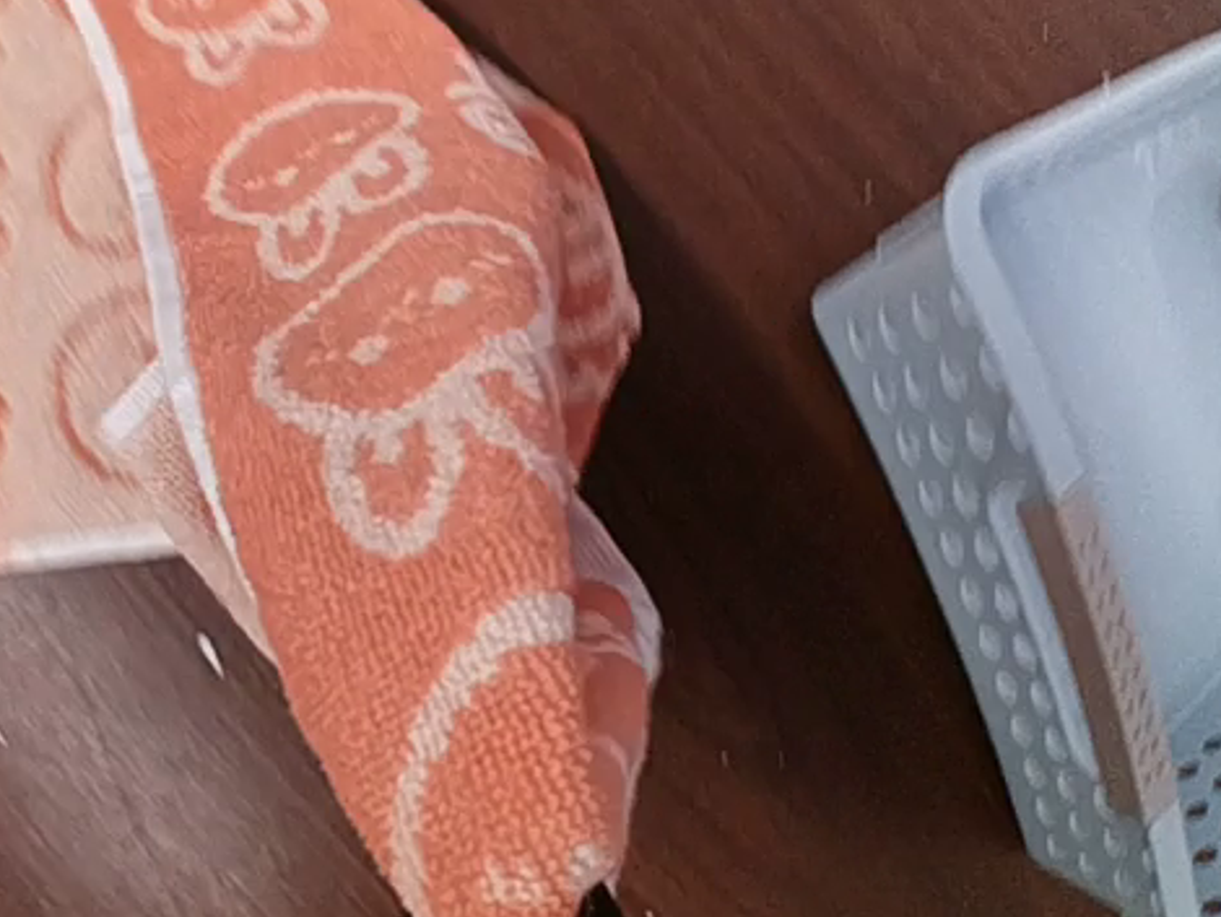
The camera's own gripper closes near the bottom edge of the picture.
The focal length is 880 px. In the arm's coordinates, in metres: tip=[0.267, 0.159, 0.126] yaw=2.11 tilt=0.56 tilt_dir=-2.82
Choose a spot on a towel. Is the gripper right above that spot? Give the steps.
Towel: at (170, 242)
Where the gripper would land: (512, 915)
Gap right in the image ≈ -0.064 m
Gap up in the image ≈ 0.112 m
Image right, in the arm's axes = (cos(yaw), sin(yaw)) = (cos(2.11), sin(2.11)) = (-0.513, 0.858)
Image up, in the arm's axes = (-sin(yaw), cos(yaw)) = (-0.858, -0.513)
Move = gap right × image right + gap up × image up = -0.064 × (-0.513, 0.858) + 0.112 × (-0.858, -0.513) = (-0.063, -0.112) m
Target = tip + move = (0.267, 0.159) + (-0.063, -0.112) = (0.204, 0.047) m
Distance to move = √((-0.063)² + (-0.112)²) = 0.129 m
Lined up (within 0.02 m)? 0.129 ≥ 0.02, so no
